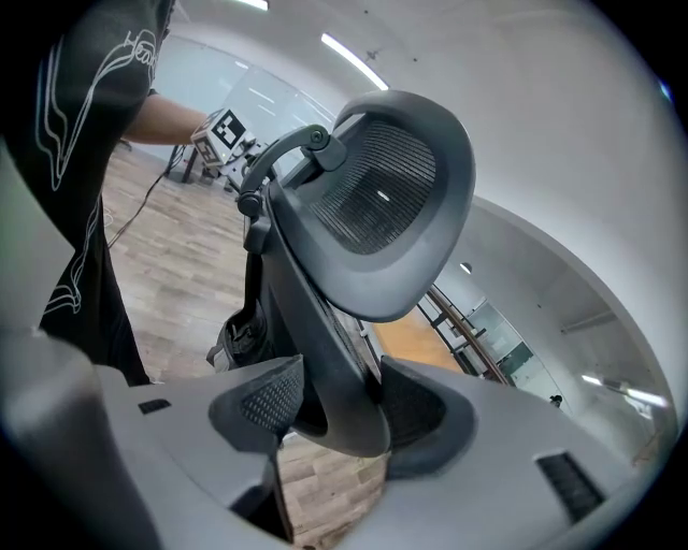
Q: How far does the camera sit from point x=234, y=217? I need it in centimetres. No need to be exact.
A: It's about 232 centimetres away.
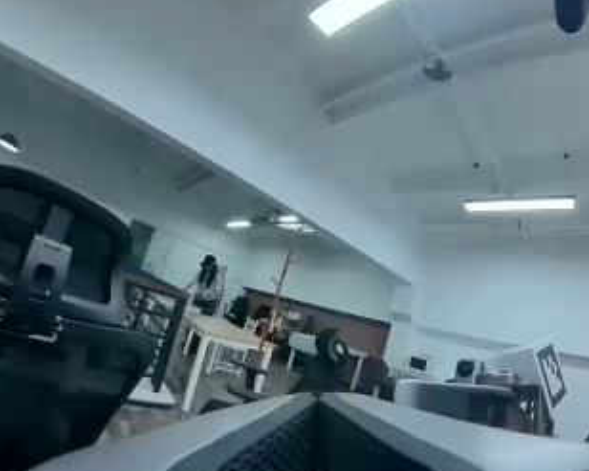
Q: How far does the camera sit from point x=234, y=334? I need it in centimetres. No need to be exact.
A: It's about 276 centimetres away.
